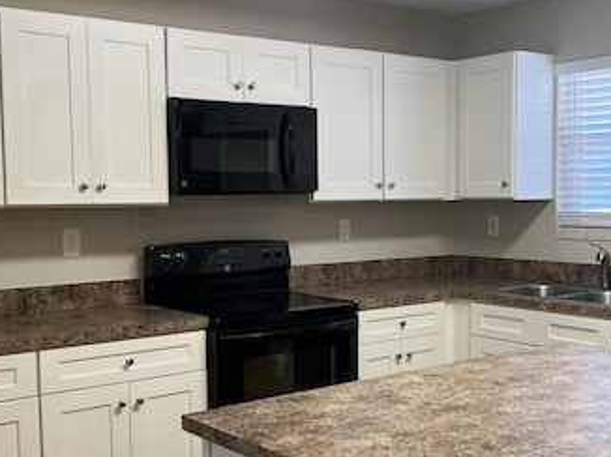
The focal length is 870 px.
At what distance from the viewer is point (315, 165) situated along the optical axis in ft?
13.4

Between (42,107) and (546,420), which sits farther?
(42,107)

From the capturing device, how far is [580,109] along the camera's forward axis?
175 inches

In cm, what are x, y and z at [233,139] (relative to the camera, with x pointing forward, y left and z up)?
(380, 31, 38)

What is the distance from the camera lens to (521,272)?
4667 mm

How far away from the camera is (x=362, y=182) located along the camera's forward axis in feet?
14.2

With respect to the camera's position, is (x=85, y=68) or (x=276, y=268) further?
(x=276, y=268)

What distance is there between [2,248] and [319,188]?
1.44m

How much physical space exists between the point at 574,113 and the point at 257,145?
1732 mm

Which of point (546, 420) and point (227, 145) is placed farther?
point (227, 145)

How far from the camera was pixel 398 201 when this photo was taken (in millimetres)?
4748

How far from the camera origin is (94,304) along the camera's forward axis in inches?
148

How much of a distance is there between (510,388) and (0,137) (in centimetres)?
210

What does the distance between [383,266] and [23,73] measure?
222 cm

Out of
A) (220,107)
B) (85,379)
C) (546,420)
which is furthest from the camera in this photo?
(220,107)

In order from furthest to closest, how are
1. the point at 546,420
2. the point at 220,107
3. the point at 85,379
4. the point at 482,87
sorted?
the point at 482,87 → the point at 220,107 → the point at 85,379 → the point at 546,420

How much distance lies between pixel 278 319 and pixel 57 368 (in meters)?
0.89

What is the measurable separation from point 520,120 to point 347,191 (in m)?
0.96

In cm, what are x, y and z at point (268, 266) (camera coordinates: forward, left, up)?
(418, 17, -19)

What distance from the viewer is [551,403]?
6.48 ft

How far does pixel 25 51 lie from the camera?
3292 mm

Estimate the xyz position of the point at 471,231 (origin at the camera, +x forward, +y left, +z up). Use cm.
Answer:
(500, -97, -2)

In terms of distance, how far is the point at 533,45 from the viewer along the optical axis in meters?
4.60
